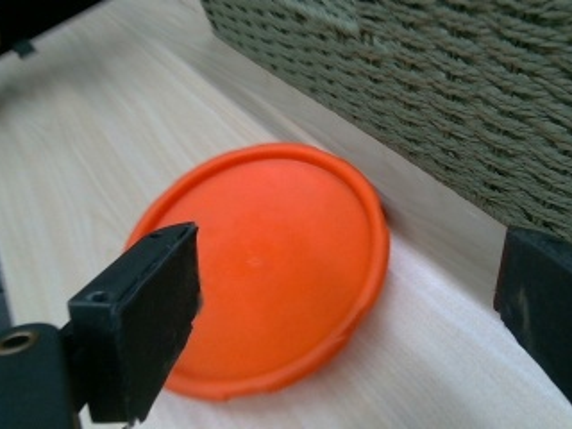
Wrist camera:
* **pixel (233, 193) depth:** 9.5 inches
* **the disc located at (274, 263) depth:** 8.4 inches
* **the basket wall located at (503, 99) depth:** 5.8 inches
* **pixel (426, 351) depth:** 6.7 inches
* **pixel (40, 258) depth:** 10.9 inches
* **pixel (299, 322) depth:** 7.4 inches
